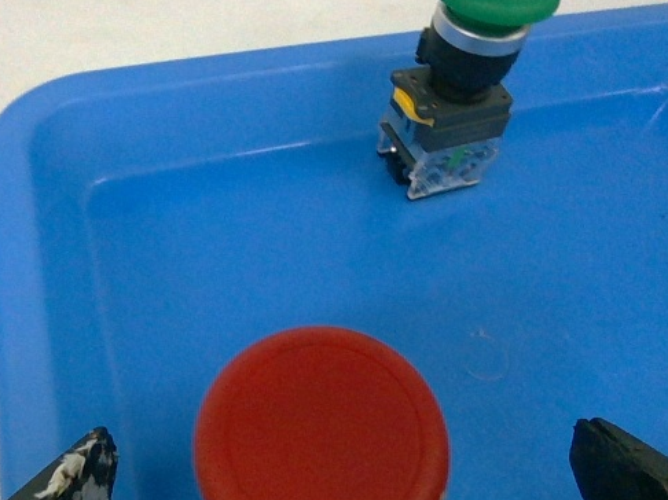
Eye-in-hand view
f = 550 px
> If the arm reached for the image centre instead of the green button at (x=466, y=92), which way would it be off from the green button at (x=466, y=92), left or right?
left
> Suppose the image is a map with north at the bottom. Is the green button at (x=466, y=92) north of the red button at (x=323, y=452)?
no
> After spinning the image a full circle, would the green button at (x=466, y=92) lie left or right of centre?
right
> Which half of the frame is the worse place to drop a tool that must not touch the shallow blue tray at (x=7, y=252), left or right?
left
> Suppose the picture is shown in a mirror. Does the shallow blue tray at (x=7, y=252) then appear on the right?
yes
